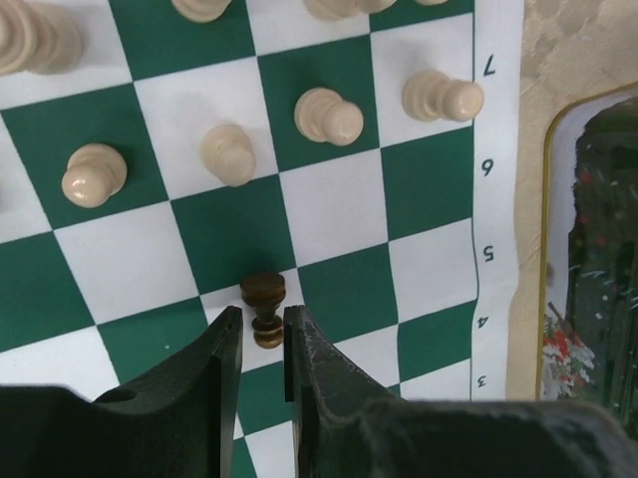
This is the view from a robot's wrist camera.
Does the board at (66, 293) lie left or right of the jaws?
Left.
